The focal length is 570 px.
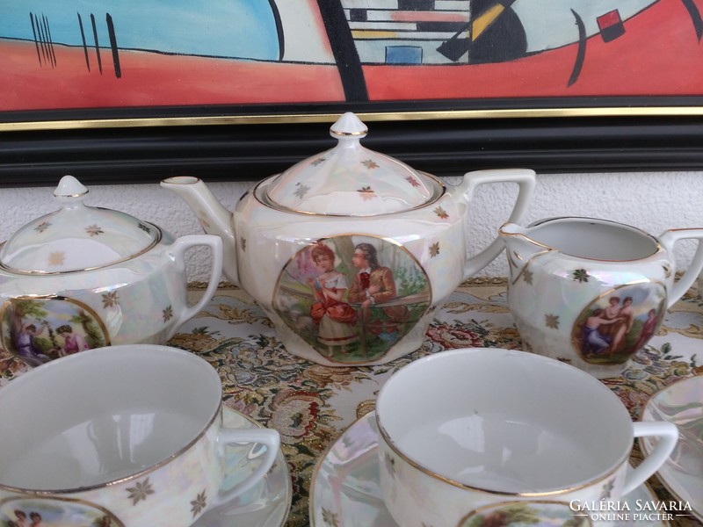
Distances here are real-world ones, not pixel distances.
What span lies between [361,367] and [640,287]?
23cm

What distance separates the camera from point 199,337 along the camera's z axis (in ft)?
1.77

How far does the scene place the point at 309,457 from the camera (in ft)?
1.24

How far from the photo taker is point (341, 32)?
533 millimetres

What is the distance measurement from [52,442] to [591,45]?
564 millimetres

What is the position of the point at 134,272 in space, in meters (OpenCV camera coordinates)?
(-0.16, 0.01, 0.43)

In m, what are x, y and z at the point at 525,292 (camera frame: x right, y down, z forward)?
(0.14, 0.02, 0.45)

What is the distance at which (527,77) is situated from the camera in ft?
1.81

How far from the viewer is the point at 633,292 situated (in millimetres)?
417

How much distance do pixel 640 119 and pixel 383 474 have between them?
46cm

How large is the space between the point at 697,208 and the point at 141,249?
23.2 inches

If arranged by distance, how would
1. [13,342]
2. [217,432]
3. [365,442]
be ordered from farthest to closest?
[13,342] → [365,442] → [217,432]

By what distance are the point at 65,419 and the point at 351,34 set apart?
403 mm

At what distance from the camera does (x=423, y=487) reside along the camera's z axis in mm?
261

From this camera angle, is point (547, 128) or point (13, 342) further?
point (547, 128)

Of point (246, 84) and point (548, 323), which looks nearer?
point (548, 323)

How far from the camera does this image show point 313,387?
0.46m

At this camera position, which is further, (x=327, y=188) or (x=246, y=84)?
(x=246, y=84)

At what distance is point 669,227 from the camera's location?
65 centimetres

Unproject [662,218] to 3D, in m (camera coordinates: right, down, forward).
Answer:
(0.35, -0.05, 0.65)

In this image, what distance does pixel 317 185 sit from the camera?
453 millimetres

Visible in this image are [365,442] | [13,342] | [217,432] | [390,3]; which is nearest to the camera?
[217,432]

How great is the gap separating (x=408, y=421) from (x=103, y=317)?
0.77 feet
